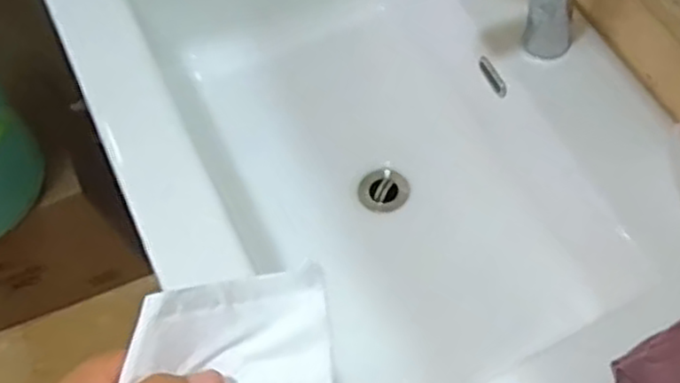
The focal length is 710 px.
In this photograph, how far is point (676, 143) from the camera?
2.081 feet

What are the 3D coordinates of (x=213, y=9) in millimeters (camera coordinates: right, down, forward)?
(-143, -216, 920)

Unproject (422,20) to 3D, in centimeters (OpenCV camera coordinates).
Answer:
(11.1, -22.2, 93.9)

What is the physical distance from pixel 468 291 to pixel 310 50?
1.220 feet

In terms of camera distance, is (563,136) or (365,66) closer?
(563,136)

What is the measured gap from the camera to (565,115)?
29.94 inches

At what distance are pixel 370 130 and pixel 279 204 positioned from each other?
153mm

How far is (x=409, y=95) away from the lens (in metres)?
0.958

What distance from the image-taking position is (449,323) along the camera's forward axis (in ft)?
2.833

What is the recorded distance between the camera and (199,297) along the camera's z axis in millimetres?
346

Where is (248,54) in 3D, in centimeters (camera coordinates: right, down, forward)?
(-10.6, -16.8, 94.2)

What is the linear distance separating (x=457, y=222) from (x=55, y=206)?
0.776 meters

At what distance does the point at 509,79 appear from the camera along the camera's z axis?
30.67 inches

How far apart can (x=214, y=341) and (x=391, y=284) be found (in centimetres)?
57.1

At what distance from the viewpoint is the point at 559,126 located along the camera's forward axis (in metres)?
0.766

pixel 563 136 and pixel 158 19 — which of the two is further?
pixel 158 19

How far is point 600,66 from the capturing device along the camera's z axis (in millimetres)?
723

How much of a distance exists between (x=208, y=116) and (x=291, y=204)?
0.475 ft

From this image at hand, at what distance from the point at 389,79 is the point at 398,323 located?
12.68 inches

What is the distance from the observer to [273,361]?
1.139 feet
